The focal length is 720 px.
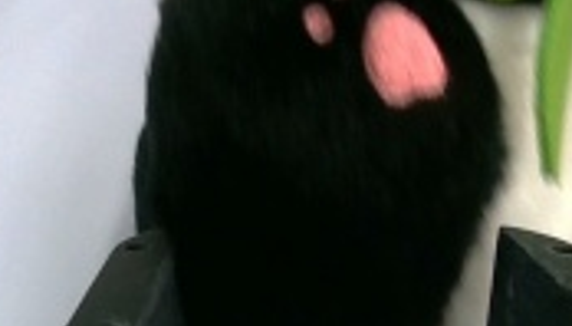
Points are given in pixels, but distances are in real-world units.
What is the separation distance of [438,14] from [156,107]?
5.2cm

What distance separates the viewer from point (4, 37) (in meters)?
0.26

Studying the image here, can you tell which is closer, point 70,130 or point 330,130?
point 330,130

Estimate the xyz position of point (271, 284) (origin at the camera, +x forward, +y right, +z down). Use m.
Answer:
(0.118, -0.002, 0.020)

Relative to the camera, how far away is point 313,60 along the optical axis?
110mm

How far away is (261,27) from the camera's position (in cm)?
9.7

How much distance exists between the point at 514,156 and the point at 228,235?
0.182 ft

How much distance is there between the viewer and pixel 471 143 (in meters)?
0.12

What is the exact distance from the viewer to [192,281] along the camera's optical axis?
4.11 inches

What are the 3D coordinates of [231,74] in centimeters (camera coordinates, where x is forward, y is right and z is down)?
(9.6, -0.7, -1.2)

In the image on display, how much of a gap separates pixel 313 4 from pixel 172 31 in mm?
21

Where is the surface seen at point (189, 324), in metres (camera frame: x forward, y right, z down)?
(0.108, -0.015, 0.025)

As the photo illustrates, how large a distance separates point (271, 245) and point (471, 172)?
0.03 m

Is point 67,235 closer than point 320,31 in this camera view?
No

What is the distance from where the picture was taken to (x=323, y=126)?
0.11 metres

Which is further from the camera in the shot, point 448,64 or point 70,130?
point 70,130

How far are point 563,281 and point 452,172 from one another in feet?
0.12

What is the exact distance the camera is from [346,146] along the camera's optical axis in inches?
4.37

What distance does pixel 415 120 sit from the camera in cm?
11.4

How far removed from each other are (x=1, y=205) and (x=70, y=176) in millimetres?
24

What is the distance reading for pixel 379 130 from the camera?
11.3 centimetres
